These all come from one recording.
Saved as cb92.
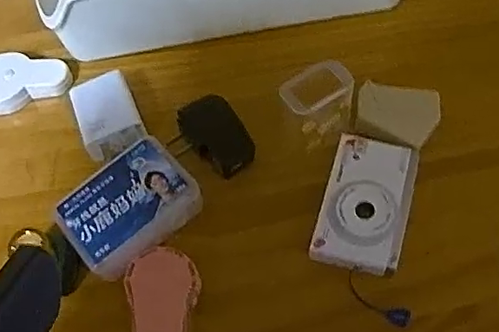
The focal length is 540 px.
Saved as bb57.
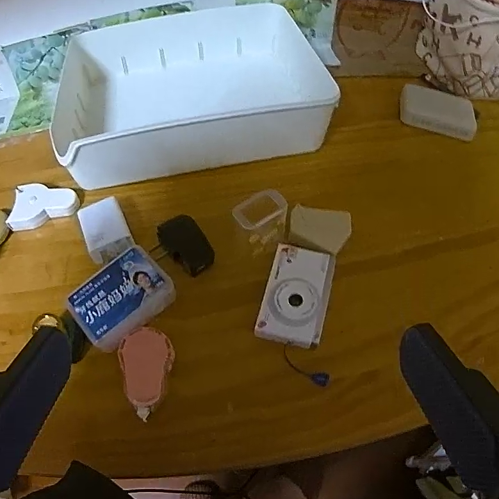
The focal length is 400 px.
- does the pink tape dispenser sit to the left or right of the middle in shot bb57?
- Left
